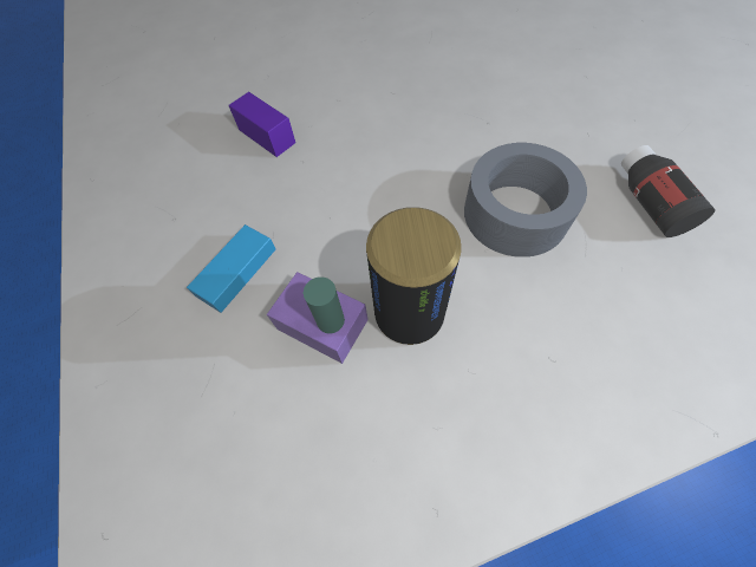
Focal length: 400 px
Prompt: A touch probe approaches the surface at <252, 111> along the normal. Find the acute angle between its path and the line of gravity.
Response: 1 degree

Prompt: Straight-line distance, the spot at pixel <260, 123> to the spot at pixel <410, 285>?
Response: 31.1 centimetres

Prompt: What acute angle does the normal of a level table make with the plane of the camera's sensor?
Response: 62 degrees

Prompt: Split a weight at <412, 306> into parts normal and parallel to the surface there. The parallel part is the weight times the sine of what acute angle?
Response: 90 degrees

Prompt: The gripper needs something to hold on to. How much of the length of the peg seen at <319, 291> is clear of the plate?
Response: 5.6 centimetres

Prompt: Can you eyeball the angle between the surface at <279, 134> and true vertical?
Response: 1 degree

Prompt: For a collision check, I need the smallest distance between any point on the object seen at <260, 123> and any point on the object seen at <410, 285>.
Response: 22.4 centimetres

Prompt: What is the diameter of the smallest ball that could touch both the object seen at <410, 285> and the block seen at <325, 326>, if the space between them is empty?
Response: 0.7 centimetres

